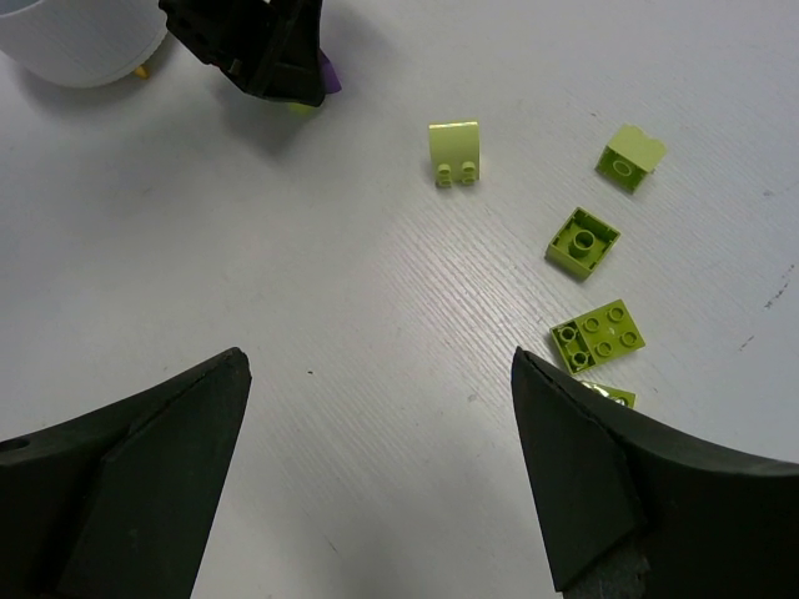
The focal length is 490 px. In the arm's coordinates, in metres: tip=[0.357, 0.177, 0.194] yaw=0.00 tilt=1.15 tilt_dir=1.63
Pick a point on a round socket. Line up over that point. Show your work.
Round socket: at (583, 241)
Where the gripper would land: (426, 401)
Gap right in the picture ~ 0.104 m
Gap up in the picture ~ 0.101 m
Picture right, in the arm's axes = (cos(yaw), sin(yaw)) = (cos(0.00), sin(0.00)) = (1.000, 0.000)
Picture up, in the arm's axes = (-sin(yaw), cos(yaw)) = (0.000, 1.000)
Move = gap right * picture right + gap up * picture up = 0.104 * (1.000, 0.000) + 0.101 * (0.000, 1.000) = (0.104, 0.101) m
Target = tip + move = (0.357, 0.177) + (0.104, 0.101) = (0.461, 0.278) m
Distance to move = sqrt(0.104**2 + 0.101**2) = 0.145 m
Lined up before the move (within 0.02 m)? 0.145 >= 0.02, so no
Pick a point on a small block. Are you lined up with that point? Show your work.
Small block: at (631, 155)
Where the gripper would land: (426, 401)
Gap right in the picture ~ 0.132 m
Gap up in the picture ~ 0.148 m
Picture right, in the arm's axes = (cos(yaw), sin(yaw)) = (cos(0.00), sin(0.00)) = (1.000, 0.000)
Picture up, in the arm's axes = (-sin(yaw), cos(yaw)) = (0.000, 1.000)
Move = gap right * picture right + gap up * picture up = 0.132 * (1.000, 0.000) + 0.148 * (0.000, 1.000) = (0.132, 0.148) m
Target = tip + move = (0.357, 0.177) + (0.132, 0.148) = (0.489, 0.325) m
Distance to move = sqrt(0.132**2 + 0.148**2) = 0.198 m
Lined up (within 0.02 m)? 0.198 >= 0.02, so no
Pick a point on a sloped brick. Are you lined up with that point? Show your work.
Sloped brick: at (452, 152)
Where the gripper would land: (426, 401)
Gap right in the picture ~ 0.021 m
Gap up in the picture ~ 0.156 m
Picture right, in the arm's axes = (cos(yaw), sin(yaw)) = (cos(0.00), sin(0.00)) = (1.000, 0.000)
Picture up, in the arm's axes = (-sin(yaw), cos(yaw)) = (0.000, 1.000)
Move = gap right * picture right + gap up * picture up = 0.021 * (1.000, 0.000) + 0.156 * (0.000, 1.000) = (0.021, 0.156) m
Target = tip + move = (0.357, 0.177) + (0.021, 0.156) = (0.378, 0.333) m
Distance to move = sqrt(0.021**2 + 0.156**2) = 0.157 m
Lined up (within 0.02 m)? 0.157 >= 0.02, so no
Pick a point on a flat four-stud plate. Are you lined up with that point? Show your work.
Flat four-stud plate: at (598, 335)
Where the gripper would land: (426, 401)
Gap right in the picture ~ 0.106 m
Gap up in the picture ~ 0.038 m
Picture right, in the arm's axes = (cos(yaw), sin(yaw)) = (cos(0.00), sin(0.00)) = (1.000, 0.000)
Picture up, in the arm's axes = (-sin(yaw), cos(yaw)) = (0.000, 1.000)
Move = gap right * picture right + gap up * picture up = 0.106 * (1.000, 0.000) + 0.038 * (0.000, 1.000) = (0.106, 0.038) m
Target = tip + move = (0.357, 0.177) + (0.106, 0.038) = (0.463, 0.215) m
Distance to move = sqrt(0.106**2 + 0.038**2) = 0.113 m
Lined up (within 0.02 m)? 0.113 >= 0.02, so no
